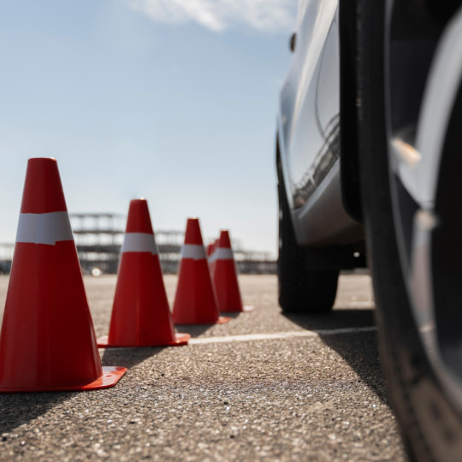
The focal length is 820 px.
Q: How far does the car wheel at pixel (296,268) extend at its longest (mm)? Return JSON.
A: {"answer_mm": 680}
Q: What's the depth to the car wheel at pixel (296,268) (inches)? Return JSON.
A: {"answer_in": 139.3}
